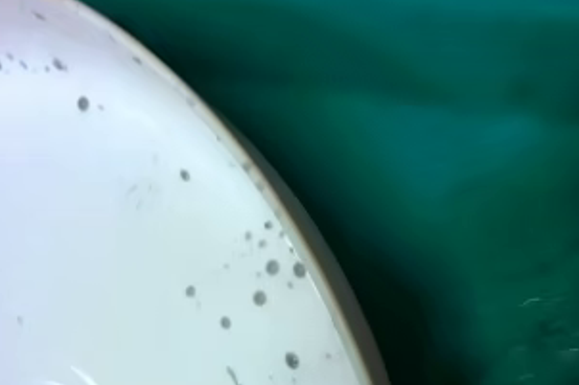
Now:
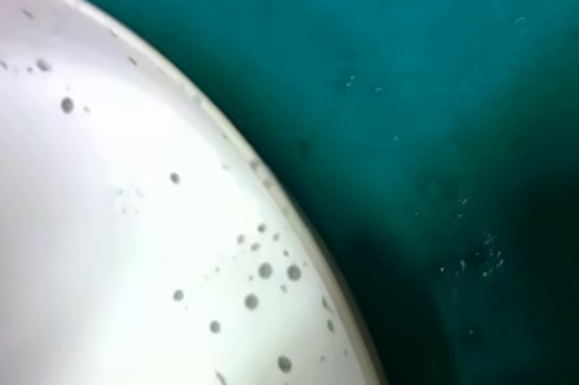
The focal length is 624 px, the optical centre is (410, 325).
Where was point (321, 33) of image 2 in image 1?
hidden
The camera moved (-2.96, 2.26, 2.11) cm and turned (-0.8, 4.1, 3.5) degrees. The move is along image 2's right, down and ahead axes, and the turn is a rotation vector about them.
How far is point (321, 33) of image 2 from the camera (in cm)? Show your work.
Match in image 1: hidden, so can't triangulate
Depth by eye: about 9.7 cm
